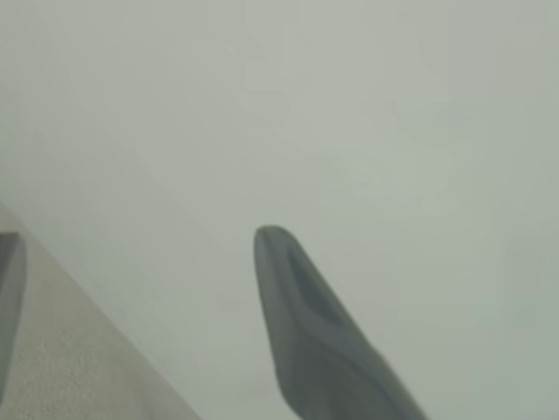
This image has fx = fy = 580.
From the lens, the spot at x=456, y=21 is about 69.6 centimetres away.
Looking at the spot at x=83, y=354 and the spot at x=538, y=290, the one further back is the spot at x=538, y=290.
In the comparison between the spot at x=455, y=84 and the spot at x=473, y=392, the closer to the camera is the spot at x=455, y=84.
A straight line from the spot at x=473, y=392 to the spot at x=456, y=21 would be 71.7 centimetres long.
